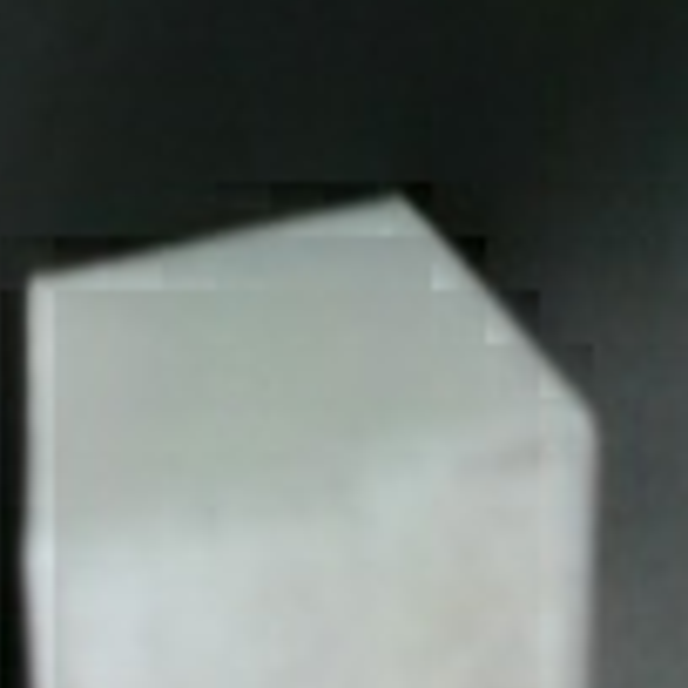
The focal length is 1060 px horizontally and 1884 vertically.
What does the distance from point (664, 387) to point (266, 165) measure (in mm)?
40

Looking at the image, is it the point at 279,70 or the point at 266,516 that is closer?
the point at 266,516

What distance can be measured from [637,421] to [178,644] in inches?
2.11

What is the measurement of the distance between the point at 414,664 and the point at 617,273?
40 millimetres

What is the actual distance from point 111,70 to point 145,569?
0.03 m

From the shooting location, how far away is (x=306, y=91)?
8.9cm

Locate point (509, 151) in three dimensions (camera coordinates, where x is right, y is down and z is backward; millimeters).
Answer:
(14, -9, -94)

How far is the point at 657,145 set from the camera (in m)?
0.10

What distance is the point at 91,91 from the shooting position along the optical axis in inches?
3.31

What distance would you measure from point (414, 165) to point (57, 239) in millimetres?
30

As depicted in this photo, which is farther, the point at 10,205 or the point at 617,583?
the point at 617,583

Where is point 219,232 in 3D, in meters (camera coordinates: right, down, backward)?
(-0.010, -0.005, -0.089)

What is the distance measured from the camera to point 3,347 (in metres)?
0.09

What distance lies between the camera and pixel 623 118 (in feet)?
0.32

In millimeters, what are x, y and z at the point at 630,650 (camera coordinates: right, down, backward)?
(27, 17, -106)

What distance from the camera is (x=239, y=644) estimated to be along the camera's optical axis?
6.5cm

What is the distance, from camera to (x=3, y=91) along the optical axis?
0.270 ft

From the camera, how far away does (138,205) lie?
0.09 metres

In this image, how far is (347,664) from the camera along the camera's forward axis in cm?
6.7

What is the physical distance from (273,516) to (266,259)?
25 millimetres

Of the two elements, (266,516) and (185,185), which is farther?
(185,185)
